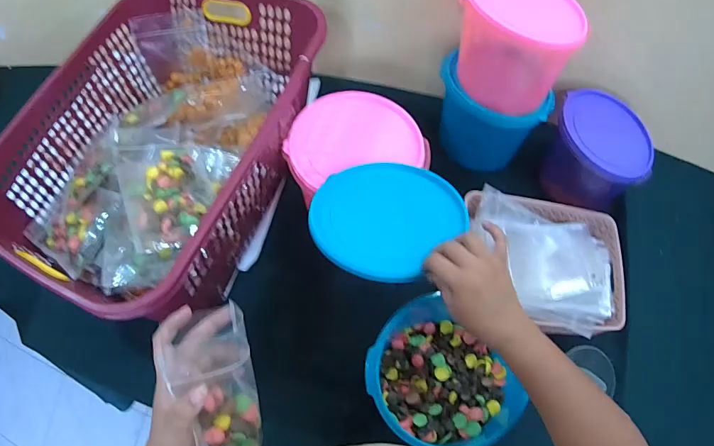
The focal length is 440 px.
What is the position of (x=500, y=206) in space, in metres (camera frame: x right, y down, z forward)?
(0.258, -0.030, 0.754)

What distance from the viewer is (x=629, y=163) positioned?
0.69m

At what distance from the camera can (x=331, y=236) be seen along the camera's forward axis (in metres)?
0.54

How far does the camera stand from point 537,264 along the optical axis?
2.390 ft

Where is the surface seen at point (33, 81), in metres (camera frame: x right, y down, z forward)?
(-1.106, -0.500, 1.138)

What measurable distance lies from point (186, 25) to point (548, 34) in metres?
0.65

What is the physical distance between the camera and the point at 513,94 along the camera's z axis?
2.367ft

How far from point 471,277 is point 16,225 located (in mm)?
711

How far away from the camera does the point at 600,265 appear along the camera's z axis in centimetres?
73.9

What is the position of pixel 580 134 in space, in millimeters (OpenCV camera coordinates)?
(407, -158, 705)

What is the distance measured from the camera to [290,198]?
826 mm

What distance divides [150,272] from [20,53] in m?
1.21

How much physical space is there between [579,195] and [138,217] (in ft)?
2.59

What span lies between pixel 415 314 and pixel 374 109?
0.33m

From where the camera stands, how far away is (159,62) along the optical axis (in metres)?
0.80

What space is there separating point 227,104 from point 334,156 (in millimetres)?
237

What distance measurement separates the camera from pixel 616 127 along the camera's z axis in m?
0.73

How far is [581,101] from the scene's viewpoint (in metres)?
0.75
